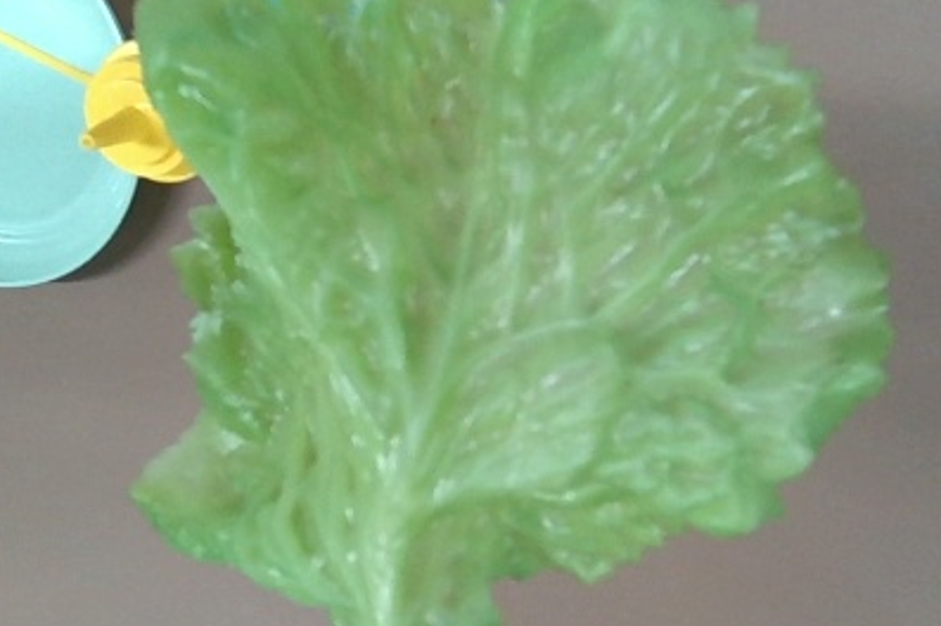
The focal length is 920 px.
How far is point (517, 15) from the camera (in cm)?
11.7
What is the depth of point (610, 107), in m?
0.118
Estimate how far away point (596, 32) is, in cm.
11.6
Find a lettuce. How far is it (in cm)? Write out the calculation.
Location: (534, 280)
Endpoints: (201, 395), (753, 31)
Span in the image = sqrt((753 - 201)^2 + (395 - 31)^2) = 661 px
Physical span: about 9.3 cm
Distance = focal length * physical span / span in the image = 920 * 9.3 / 661 = 12.9 cm
